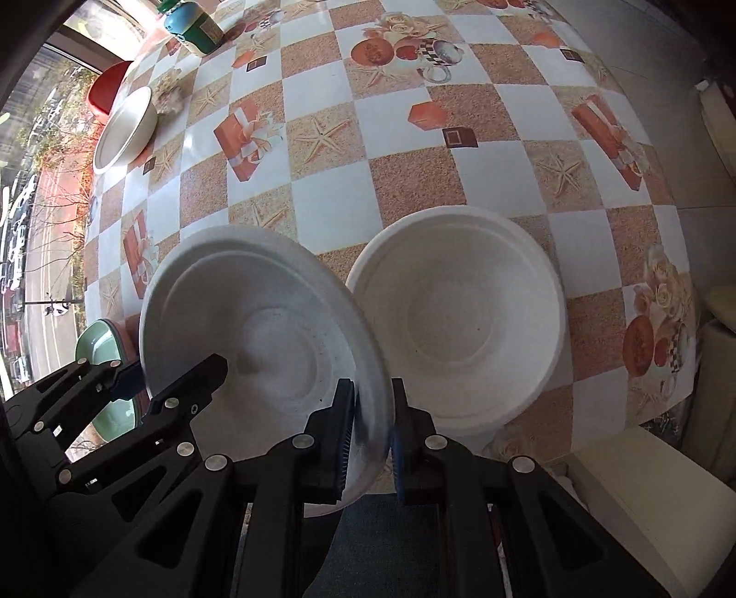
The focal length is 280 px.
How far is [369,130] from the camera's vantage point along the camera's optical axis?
0.18 m

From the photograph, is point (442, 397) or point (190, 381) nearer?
point (190, 381)

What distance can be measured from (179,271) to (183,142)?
20.6 centimetres

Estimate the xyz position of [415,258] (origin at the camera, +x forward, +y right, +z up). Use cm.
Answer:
(16.7, 2.6, 3.3)

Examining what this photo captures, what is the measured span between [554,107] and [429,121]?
0.375 feet

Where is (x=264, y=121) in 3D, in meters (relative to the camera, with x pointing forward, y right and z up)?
(0.188, -0.091, 0.164)

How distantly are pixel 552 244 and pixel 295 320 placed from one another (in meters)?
0.17

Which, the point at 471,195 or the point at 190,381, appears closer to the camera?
the point at 190,381

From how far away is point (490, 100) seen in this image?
0.16 meters

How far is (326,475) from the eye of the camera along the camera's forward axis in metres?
0.06

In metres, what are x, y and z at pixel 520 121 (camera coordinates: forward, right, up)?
(0.157, 0.114, 0.147)

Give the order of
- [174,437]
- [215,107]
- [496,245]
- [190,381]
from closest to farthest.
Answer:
[174,437] → [190,381] → [496,245] → [215,107]

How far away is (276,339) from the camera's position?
0.13 meters

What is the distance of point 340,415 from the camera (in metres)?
0.09

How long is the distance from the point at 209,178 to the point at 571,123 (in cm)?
31.1

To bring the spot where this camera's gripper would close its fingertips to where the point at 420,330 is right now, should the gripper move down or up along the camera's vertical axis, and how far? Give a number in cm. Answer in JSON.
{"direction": "up", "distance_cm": 2.6}

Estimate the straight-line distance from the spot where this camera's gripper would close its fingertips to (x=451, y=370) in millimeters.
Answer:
67

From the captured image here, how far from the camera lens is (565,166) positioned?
6.06 inches

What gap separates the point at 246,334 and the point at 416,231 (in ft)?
0.35

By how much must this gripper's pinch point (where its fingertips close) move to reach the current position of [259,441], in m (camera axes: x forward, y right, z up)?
(0.005, -0.062, -0.033)

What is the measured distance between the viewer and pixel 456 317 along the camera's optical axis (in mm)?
173

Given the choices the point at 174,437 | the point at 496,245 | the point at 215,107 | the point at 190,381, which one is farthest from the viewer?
the point at 215,107

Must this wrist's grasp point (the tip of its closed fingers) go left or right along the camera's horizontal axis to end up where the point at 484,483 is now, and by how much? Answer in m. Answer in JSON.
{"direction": "right", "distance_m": 0.029}

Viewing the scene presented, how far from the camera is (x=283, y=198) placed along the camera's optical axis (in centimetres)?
18.8

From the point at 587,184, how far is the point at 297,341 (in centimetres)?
22.7

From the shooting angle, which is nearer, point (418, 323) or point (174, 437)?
point (174, 437)

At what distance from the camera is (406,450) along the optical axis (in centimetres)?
7.2
